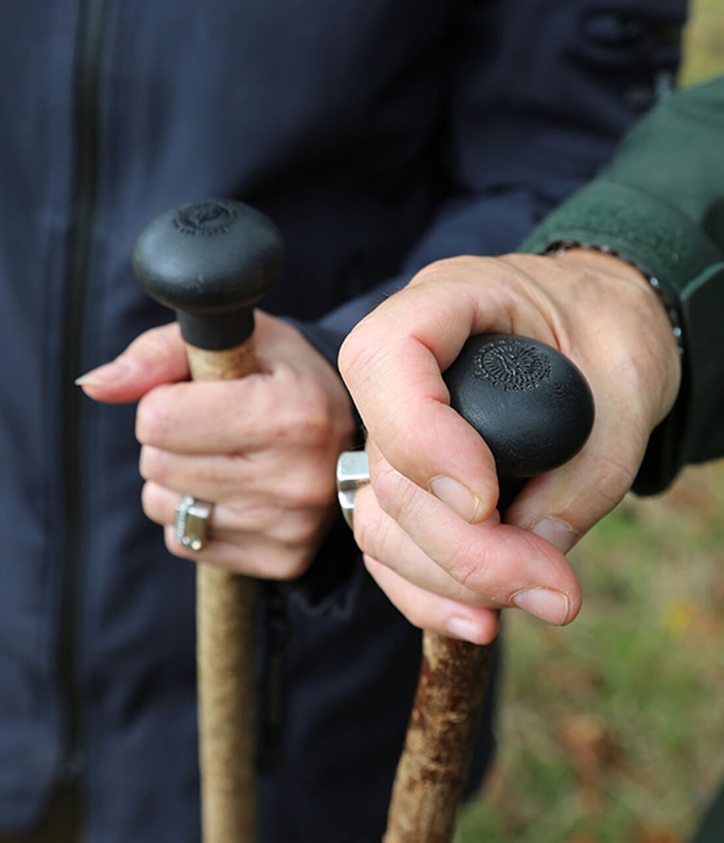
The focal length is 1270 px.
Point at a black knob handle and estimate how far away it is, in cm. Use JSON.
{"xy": [521, 405], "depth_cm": 32.9}
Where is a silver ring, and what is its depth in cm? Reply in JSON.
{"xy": [350, 481], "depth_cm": 37.2}
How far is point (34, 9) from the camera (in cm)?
49.1
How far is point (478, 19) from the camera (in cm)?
55.5
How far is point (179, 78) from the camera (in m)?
0.502
